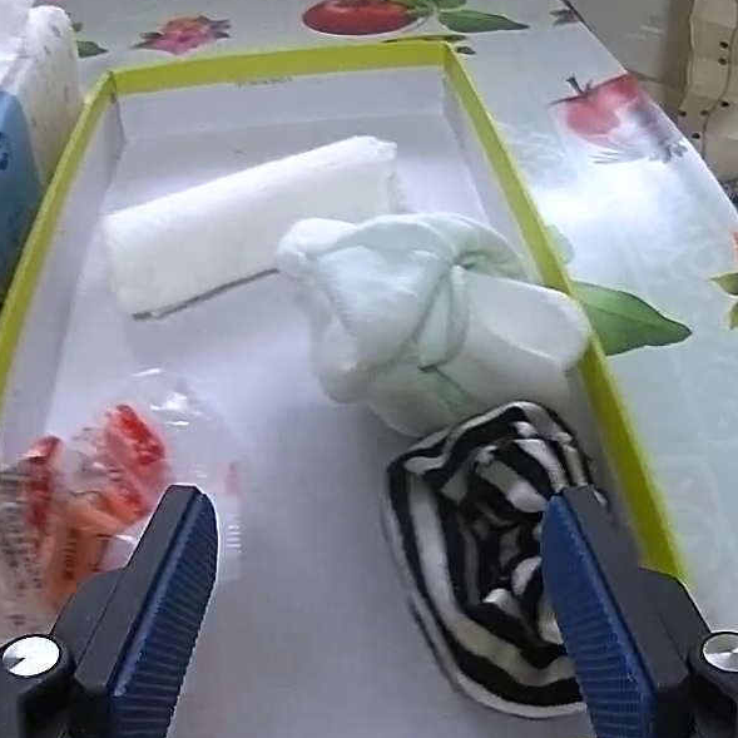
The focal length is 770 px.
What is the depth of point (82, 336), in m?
0.235
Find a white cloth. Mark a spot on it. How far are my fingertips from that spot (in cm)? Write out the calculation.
Where the fingertips would meet: at (377, 524), depth ≈ 12.9 cm
White cloth: at (429, 321), depth ≈ 17.4 cm
Forward = object depth - fingertip depth = 17.4 - 12.9 = 4.5 cm
Right of the fingertips ≈ 1.2 cm
Down from the fingertips ≈ -3.4 cm
Straight-line distance = √(forward² + right² + down²) = √(4.5² + 1.2² + (-3.4)²) = 5.8 cm
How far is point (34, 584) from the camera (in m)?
0.135
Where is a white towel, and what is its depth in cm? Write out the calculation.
Pixel: (178, 247)
Opposite edges: (109, 271), (395, 176)
Apparent size = √((395 - 109)² + (271 - 176)²) = 301 px
Physical size ≈ 9.7 cm
Depth = focal length × physical size / apparent size = 770 × 9.7 / 301 = 24.8 cm
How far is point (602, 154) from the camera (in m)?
0.307
